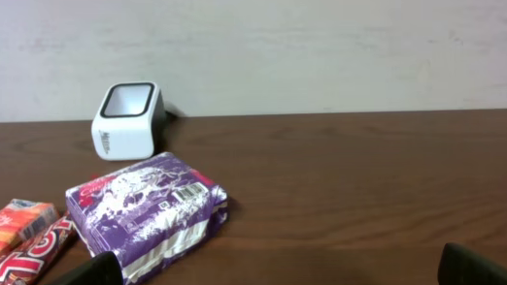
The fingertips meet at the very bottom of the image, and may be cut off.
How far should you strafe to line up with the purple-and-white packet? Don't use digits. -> Four inches left.
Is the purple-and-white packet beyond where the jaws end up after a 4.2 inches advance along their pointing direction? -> Yes.
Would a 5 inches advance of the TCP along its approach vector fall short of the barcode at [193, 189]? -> Yes.
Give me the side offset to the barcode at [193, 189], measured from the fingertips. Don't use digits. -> Three inches left.
